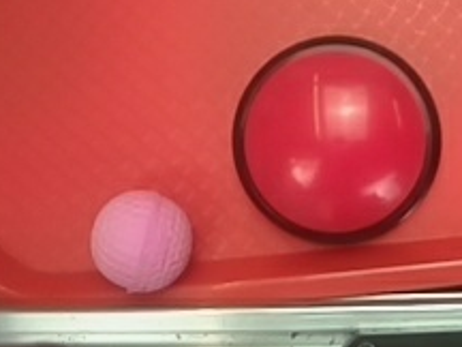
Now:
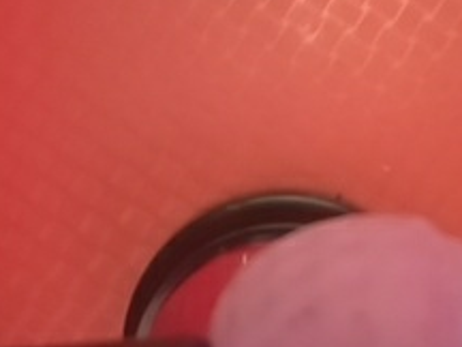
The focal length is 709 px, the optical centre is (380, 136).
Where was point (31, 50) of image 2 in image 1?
out of view
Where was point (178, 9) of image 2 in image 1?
out of view
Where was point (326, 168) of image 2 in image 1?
[375, 29]
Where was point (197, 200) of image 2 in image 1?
[290, 41]
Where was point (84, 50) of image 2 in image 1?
out of view
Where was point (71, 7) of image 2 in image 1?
out of view
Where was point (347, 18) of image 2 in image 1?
out of view
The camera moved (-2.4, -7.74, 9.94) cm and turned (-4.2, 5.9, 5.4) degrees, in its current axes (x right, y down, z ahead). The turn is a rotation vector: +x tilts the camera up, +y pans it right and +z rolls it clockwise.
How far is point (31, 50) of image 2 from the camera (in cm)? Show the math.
Match in image 1: out of view, so can't triangulate
Estimated depth ≈ 19.9 cm
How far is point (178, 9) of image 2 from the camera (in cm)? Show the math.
Match in image 1: out of view, so can't triangulate
Estimated depth ≈ 20.3 cm
